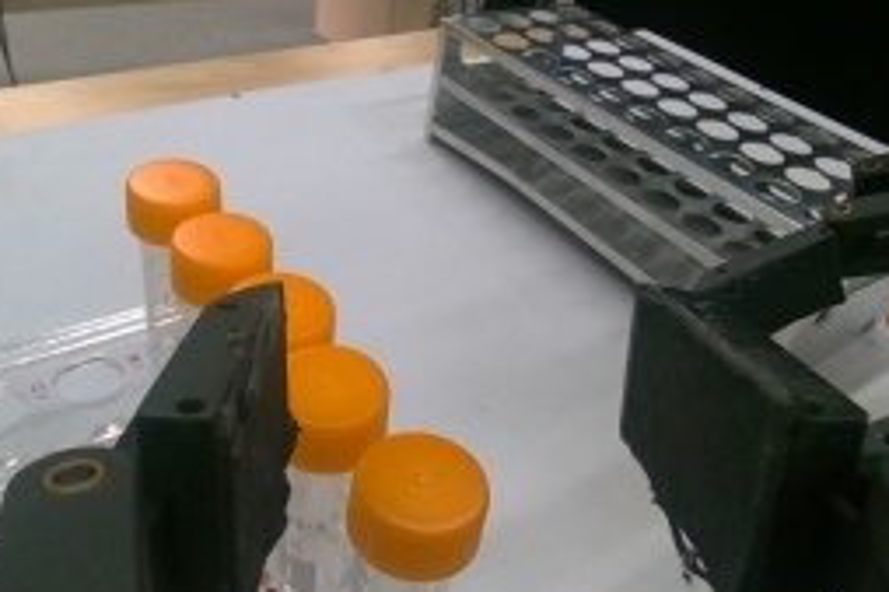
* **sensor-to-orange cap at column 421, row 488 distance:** 111 mm.
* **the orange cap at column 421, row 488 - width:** 20 mm.
